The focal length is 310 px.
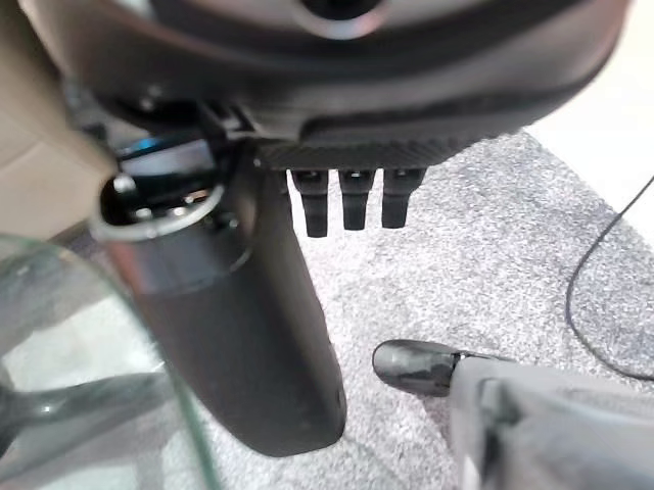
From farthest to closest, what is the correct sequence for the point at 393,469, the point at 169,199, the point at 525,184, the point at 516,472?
the point at 525,184 → the point at 393,469 → the point at 516,472 → the point at 169,199

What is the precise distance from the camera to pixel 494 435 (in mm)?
201

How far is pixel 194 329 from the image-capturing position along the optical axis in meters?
0.063

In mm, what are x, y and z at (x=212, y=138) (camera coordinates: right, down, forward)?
(-20, -20, 54)

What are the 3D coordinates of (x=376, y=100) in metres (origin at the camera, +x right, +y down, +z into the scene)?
(0.008, -0.024, 0.048)

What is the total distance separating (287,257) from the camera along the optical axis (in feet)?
0.235

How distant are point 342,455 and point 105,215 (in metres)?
0.438

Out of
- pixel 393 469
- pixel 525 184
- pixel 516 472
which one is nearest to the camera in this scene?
pixel 516 472

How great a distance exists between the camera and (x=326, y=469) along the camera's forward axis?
1.298 feet

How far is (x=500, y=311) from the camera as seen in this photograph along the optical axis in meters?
0.413

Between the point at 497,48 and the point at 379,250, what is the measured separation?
44.1 cm

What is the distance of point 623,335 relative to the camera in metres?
0.372

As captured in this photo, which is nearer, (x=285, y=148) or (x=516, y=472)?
(x=285, y=148)

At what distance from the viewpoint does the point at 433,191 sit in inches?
19.48

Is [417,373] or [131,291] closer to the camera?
[131,291]

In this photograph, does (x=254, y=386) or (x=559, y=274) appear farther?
(x=559, y=274)

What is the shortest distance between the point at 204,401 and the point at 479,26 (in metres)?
0.093

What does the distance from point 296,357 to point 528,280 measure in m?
0.445

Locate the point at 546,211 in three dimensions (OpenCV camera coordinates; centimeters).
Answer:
(32.1, -6.0, 44.6)

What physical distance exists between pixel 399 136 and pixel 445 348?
39.6 cm

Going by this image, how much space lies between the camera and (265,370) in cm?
7.4

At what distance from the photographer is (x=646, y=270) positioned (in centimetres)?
39.0
